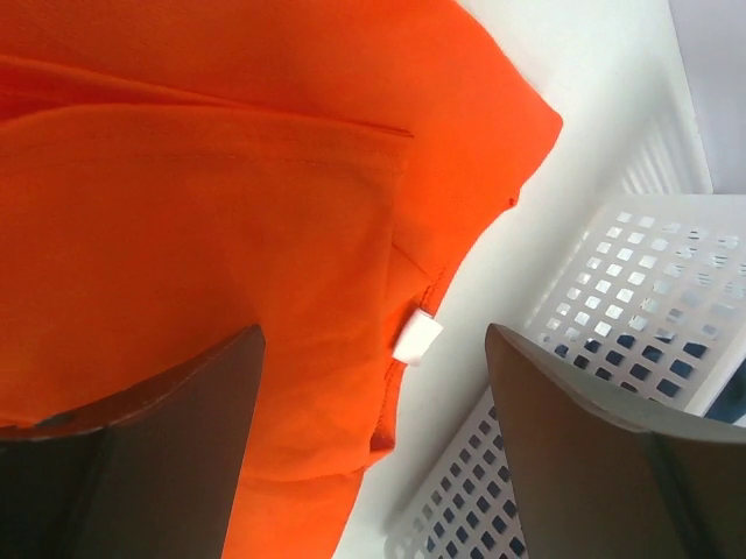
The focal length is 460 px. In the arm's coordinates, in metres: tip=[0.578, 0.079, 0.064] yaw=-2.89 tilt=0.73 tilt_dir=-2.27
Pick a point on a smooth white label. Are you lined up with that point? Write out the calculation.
Smooth white label: at (416, 339)
Spot straight below the gripper: (332, 308)
Error right in the image ≈ 0.053 m
Error up in the image ≈ -0.043 m
Image right, in the arm's axes = (cos(yaw), sin(yaw)) = (cos(-2.89), sin(-2.89)) = (-0.969, -0.249)
Image up, in the arm's axes = (-sin(yaw), cos(yaw)) = (0.249, -0.969)
Move = error right × image right + error up × image up = 0.053 × (-0.969, -0.249) + (-0.043) × (0.249, -0.969) = (-0.062, 0.028) m
New position = tip + move = (0.578, 0.079) + (-0.062, 0.028) = (0.516, 0.107) m
Length of the move = √((-0.062)² + 0.028²) = 0.068 m
Lined up (within 0.02 m)? 0.068 ≥ 0.02, so no
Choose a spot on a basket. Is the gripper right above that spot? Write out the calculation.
Basket: at (630, 303)
Spot straight below the gripper: (332, 308)
Error right in the image ≈ 0.155 m
Error up in the image ≈ -0.034 m
Image right, in the arm's axes = (cos(yaw), sin(yaw)) = (cos(-2.89), sin(-2.89)) = (-0.969, -0.249)
Image up, in the arm's axes = (-sin(yaw), cos(yaw)) = (0.249, -0.969)
Move = error right × image right + error up × image up = 0.155 × (-0.969, -0.249) + (-0.034) × (0.249, -0.969) = (-0.159, -0.006) m
New position = tip + move = (0.578, 0.079) + (-0.159, -0.006) = (0.419, 0.073) m
Length of the move = √((-0.159)² + (-0.006)²) = 0.159 m
Lined up (within 0.02 m)? 0.159 ≥ 0.02, so no
